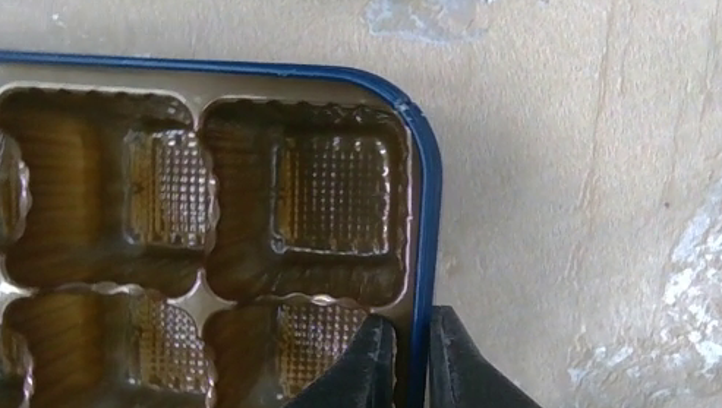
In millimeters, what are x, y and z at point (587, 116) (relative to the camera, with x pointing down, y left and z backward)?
(-24, -63, -174)

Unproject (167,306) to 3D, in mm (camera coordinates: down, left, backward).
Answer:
(26, 49, -164)

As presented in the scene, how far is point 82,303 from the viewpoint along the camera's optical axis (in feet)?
0.559

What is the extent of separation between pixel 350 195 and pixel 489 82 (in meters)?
0.050

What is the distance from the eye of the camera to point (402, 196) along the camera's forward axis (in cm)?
16.4

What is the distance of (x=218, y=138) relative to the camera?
0.158m

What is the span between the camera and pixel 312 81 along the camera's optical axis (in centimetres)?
14.1

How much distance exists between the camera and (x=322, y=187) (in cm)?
17.1

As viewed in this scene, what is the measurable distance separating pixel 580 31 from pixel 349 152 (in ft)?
0.236

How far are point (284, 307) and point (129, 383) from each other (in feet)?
0.167

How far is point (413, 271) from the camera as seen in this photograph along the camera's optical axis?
0.443ft

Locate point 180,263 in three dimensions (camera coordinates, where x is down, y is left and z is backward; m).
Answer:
(0.016, 0.046, -0.169)

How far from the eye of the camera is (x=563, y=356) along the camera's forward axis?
0.578ft

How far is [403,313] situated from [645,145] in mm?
89

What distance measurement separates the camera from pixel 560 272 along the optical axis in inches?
6.92

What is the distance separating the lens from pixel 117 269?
0.172 meters

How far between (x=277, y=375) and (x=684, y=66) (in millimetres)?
139
